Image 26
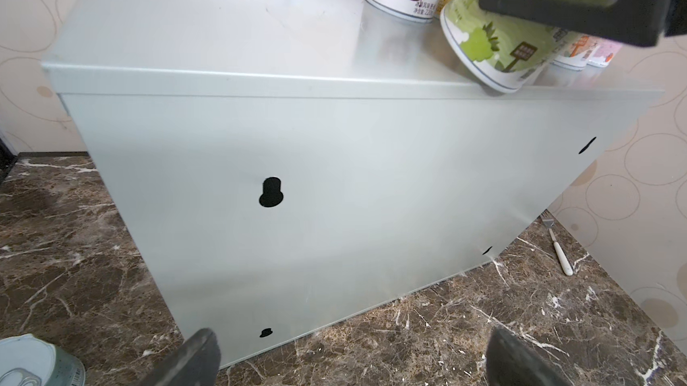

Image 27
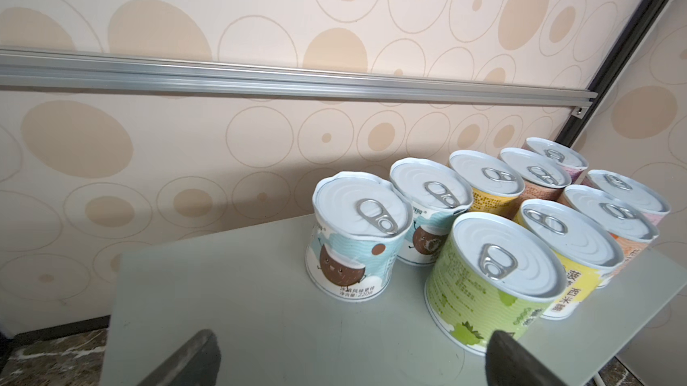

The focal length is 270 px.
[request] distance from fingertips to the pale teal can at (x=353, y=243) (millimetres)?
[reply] 81
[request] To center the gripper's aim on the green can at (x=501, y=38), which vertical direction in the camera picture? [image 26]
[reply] up
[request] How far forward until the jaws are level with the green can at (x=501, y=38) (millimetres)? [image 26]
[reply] 109
